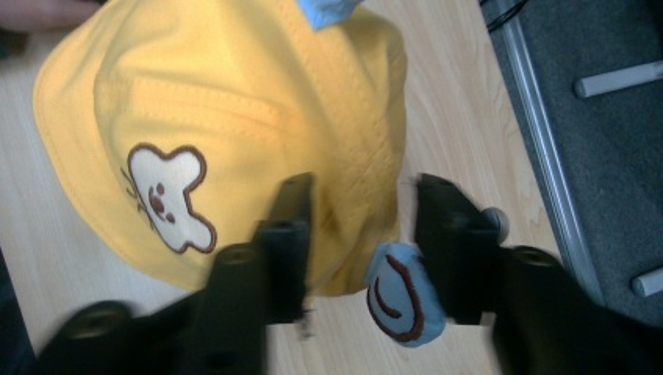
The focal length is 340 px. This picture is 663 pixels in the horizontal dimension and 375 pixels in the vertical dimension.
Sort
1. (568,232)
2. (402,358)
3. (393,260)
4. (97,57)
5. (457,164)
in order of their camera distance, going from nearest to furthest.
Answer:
(393,260)
(97,57)
(402,358)
(457,164)
(568,232)

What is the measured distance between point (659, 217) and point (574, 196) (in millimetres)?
381

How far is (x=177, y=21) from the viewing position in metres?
0.125

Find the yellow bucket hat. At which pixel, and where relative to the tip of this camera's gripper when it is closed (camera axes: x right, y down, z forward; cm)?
(235, 124), offset (-4.2, -2.8, 0.6)

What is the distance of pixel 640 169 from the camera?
4.158 ft

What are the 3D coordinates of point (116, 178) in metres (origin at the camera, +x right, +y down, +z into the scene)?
(-0.096, -0.004, 0.152)

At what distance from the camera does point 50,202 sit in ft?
1.094

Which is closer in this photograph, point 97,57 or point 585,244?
point 97,57

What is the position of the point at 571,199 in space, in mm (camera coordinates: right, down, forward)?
(854, 43, 1198)

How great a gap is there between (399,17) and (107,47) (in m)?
0.375

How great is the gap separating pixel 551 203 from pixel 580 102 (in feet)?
1.313

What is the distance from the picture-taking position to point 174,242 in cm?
12.8

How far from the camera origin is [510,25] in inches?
46.89

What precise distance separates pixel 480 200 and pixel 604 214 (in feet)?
3.681

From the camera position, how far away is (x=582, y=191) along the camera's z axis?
1.210 meters

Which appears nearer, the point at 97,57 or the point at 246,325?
the point at 246,325

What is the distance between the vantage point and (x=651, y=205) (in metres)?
1.267

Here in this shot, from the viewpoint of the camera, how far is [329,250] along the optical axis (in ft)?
0.372
